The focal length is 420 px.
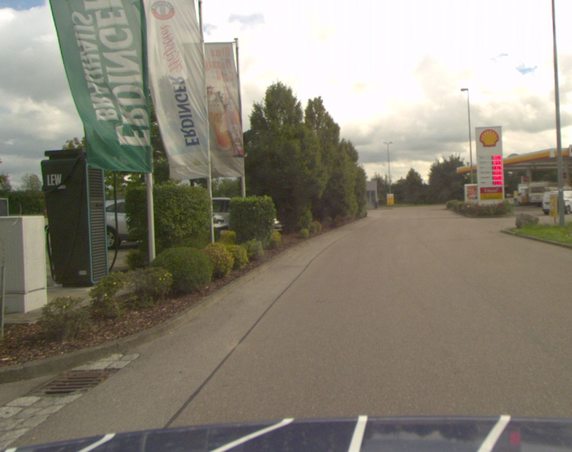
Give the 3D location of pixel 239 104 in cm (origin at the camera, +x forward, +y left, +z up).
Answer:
(1341, 131, 377)

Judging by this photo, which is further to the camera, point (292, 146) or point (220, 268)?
point (292, 146)

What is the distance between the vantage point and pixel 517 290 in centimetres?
685

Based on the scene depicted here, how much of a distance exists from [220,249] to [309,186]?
6.19 m

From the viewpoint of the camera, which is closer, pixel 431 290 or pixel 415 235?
pixel 431 290

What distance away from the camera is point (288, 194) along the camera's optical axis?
1621 cm

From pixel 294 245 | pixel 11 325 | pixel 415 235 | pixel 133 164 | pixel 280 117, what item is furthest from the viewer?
pixel 415 235

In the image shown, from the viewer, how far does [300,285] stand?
862 centimetres

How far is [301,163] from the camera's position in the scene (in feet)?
51.8

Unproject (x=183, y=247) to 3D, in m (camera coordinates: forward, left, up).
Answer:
(9.11, 1.97, -0.42)

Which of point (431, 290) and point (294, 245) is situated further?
point (294, 245)

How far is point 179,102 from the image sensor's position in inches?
406

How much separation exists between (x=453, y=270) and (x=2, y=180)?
2254cm

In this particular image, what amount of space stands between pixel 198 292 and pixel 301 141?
403 inches

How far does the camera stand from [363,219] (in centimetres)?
3053

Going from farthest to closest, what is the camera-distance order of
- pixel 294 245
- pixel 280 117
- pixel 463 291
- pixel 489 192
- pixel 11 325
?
pixel 489 192, pixel 280 117, pixel 294 245, pixel 463 291, pixel 11 325

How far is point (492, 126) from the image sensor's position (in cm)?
3082

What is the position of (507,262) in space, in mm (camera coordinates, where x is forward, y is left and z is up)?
(9722, -5552, -916)

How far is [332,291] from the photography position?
7.81 m

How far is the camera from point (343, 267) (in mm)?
10484

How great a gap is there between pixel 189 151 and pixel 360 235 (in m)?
10.8

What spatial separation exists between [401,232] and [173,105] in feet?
40.5

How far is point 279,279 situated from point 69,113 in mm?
4806
